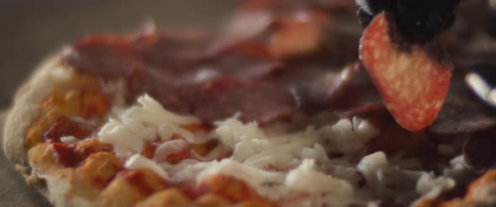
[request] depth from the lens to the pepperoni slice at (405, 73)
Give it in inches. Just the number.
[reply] 17.7
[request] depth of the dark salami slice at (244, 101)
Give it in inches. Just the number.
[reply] 20.3
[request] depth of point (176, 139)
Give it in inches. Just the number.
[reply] 18.7
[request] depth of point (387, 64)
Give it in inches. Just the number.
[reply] 17.5
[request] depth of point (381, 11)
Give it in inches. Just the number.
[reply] 17.9
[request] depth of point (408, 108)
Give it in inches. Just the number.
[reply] 17.7
